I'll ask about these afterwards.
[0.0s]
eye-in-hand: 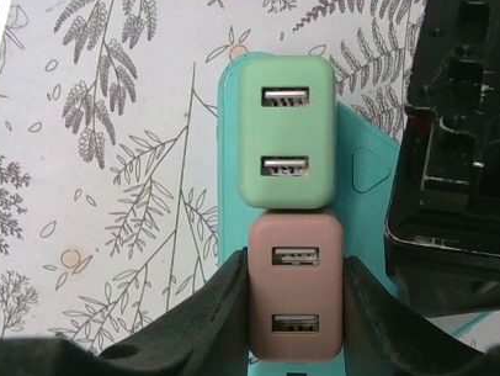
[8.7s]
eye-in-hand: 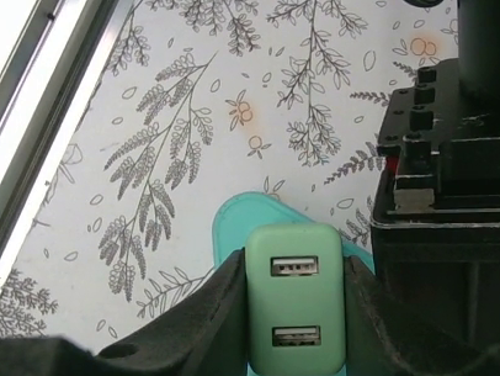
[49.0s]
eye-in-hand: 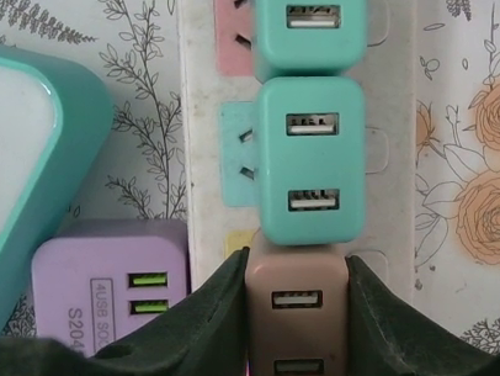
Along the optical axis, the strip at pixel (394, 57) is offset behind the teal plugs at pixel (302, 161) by four centimetres.
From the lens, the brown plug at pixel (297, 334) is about twelve centimetres away.
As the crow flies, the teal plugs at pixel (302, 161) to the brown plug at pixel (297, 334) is four centimetres.
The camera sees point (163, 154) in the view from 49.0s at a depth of nineteen centimetres.
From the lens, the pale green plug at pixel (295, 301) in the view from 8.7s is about twelve centimetres away.
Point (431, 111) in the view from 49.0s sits nineteen centimetres from the camera.
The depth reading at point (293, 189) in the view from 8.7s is twenty-two centimetres.
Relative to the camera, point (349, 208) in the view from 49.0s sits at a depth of twelve centimetres.
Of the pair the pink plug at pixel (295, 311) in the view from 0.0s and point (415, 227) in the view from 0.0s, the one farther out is the pink plug at pixel (295, 311) in the view from 0.0s.
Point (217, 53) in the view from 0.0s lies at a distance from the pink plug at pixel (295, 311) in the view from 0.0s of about twelve centimetres.
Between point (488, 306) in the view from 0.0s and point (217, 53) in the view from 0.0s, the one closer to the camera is point (488, 306) in the view from 0.0s.
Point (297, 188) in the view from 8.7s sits twenty-two centimetres from the camera.
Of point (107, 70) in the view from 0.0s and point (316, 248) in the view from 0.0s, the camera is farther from point (107, 70) in the view from 0.0s.
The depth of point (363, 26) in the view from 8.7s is twenty-three centimetres.
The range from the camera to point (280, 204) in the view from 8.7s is nineteen centimetres.
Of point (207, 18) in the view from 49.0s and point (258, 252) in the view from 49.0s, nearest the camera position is point (258, 252) in the view from 49.0s.
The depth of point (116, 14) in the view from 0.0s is twenty centimetres.
